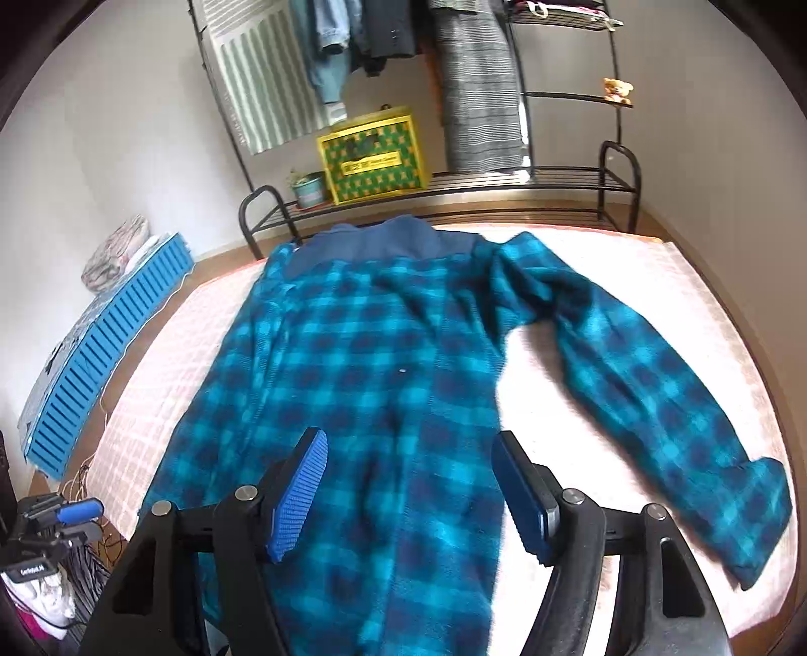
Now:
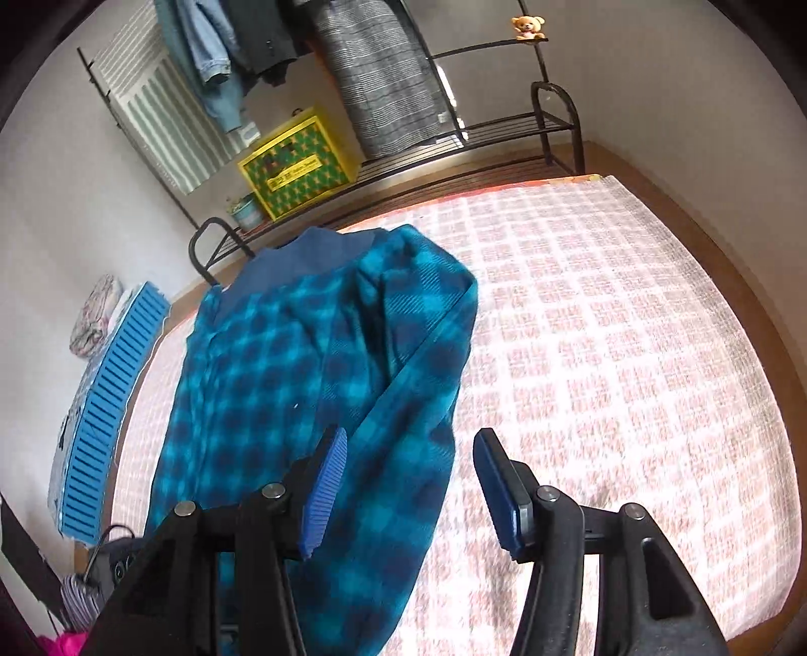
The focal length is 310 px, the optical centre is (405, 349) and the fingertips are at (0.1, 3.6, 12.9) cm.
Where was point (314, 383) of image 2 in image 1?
[425, 353]
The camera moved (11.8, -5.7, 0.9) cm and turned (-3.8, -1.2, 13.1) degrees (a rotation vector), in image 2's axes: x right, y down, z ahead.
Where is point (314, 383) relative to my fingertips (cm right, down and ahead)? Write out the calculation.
In image 1: (425, 353)
Lens distortion: small
Without the rotation = (425, 353) rotated by (3.8, 1.2, -13.1) degrees = (430, 327)
Parallax in x = 430 - 314 = 116 px
Pixels from centre = 430 - 405 = 25 px
Depth = (focal length * move right - pixels from centre * move ahead) / parallax = (310 * 11.8 - 25 * 0.9) / 116 = (3658 - 22.5) / 116 = 3635.5 / 116 = 31.3 cm
Right of the camera ~ -9.5 cm
Down from the camera ~ 3.5 cm
From the fingertips = (right, down, depth) - fingertips = (-9.5, 3.5, 31.3) - (0.1, 3.6, 12.9) = (-9.6, -0.1, 18.4) cm
Would the fingertips close on that exact spot? no
